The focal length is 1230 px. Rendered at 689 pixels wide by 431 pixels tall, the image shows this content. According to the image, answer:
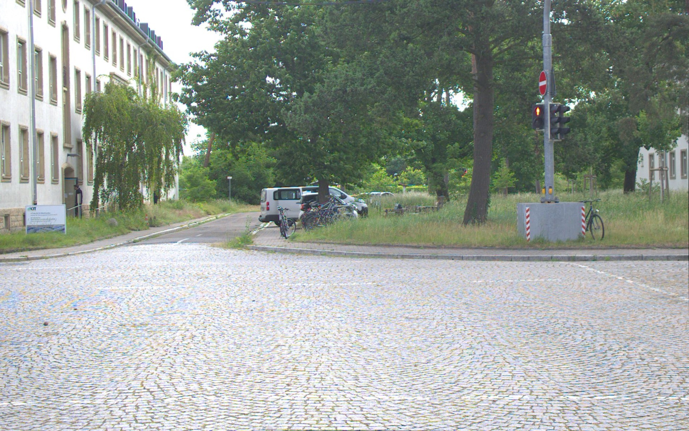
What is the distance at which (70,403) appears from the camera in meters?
8.91

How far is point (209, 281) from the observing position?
2055cm

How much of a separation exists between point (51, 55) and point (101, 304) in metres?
37.3

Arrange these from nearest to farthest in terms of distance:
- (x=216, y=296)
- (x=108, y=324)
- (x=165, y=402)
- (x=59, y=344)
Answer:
(x=165, y=402) < (x=59, y=344) < (x=108, y=324) < (x=216, y=296)

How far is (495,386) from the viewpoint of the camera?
948cm

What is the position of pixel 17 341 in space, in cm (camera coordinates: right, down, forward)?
(-339, 135, 1286)

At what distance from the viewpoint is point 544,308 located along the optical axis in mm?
15614

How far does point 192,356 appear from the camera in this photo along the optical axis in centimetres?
1116

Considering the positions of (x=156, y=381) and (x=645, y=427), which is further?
(x=156, y=381)

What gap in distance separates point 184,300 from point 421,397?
28.3 ft

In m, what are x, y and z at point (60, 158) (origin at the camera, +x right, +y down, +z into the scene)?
(-12.22, -2.24, 53.31)

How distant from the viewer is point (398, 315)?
14.8 meters

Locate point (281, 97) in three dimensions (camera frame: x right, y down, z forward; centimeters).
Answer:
(-240, -443, 4844)

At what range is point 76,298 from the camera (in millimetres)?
17930

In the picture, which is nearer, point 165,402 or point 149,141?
point 165,402

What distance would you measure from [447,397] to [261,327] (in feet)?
16.1

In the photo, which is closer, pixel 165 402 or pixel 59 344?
pixel 165 402

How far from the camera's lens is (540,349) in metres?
11.8

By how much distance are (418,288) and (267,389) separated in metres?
9.66

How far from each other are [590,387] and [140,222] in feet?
148

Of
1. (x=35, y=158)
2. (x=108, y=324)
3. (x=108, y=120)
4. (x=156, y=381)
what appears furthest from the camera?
(x=108, y=120)

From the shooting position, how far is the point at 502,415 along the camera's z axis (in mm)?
8342

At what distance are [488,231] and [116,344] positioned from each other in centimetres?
1938
